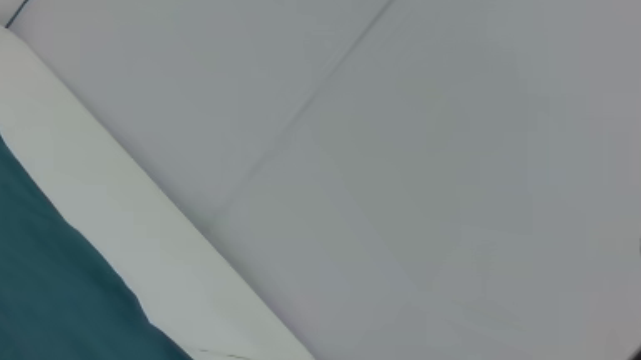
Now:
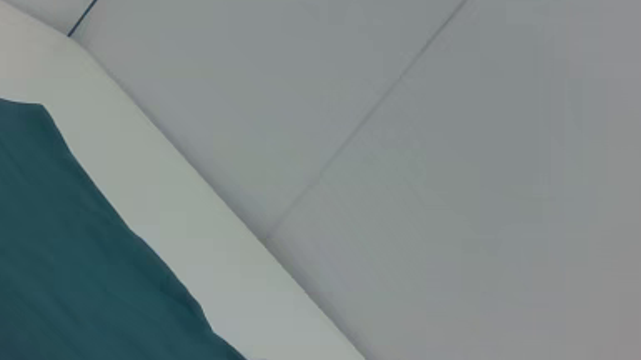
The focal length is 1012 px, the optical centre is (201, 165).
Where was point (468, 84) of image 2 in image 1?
[402, 74]
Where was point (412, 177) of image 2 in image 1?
[348, 166]
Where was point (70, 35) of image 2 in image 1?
[8, 27]
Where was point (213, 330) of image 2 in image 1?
[150, 321]
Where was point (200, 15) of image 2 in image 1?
[138, 7]
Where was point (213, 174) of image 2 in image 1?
[153, 165]
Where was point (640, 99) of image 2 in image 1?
[565, 88]
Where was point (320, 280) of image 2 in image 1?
[259, 270]
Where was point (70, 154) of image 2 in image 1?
[6, 147]
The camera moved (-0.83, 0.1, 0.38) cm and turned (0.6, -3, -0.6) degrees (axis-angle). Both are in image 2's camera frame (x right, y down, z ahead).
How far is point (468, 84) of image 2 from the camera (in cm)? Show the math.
Same point in image 1: (402, 74)
Lens distortion: small
Without the rotation = (402, 74) rotated by (-0.6, 3, 0.6) degrees = (458, 86)
Shift in x = 458 - 468 = -10 px
Pixels from centre = 458 - 201 = 257 px
Depth = (focal length · move right - pixels from centre · move ahead) / shift = (1012 · (-0.83) - 257 · 0.38) / (-10) = (-839.96 - 97.66) / (-10) = -937.62 / (-10) = 93.8 cm
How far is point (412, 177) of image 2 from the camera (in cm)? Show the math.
Same point in image 1: (348, 166)
Lens distortion: small
Without the rotation = (348, 166) rotated by (-0.6, 3, 0.6) degrees = (403, 178)
Shift in x = 403 - 412 = -9 px, too small to triangulate
Depth by eye ≈ 93.9 cm
